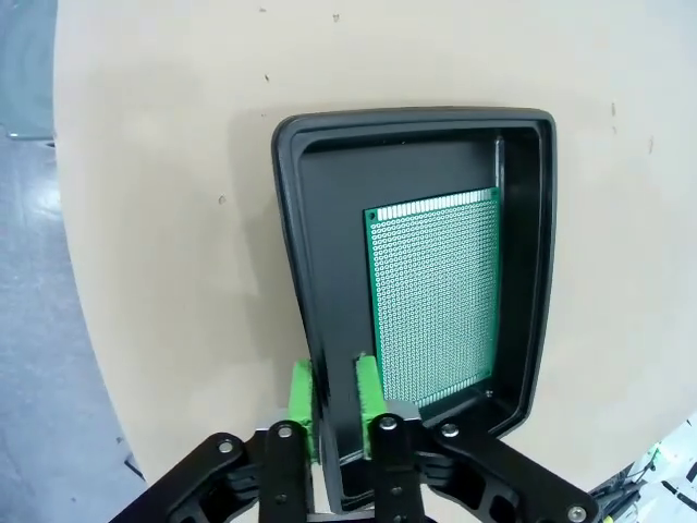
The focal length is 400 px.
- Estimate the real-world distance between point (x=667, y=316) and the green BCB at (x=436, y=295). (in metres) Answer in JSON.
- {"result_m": 0.294}
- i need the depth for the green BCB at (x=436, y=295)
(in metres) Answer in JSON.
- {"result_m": 0.193}
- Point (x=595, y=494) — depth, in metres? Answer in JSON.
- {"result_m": 0.640}
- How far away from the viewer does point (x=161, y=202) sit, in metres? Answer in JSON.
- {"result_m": 0.152}
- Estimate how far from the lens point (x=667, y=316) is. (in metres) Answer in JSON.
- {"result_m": 0.297}
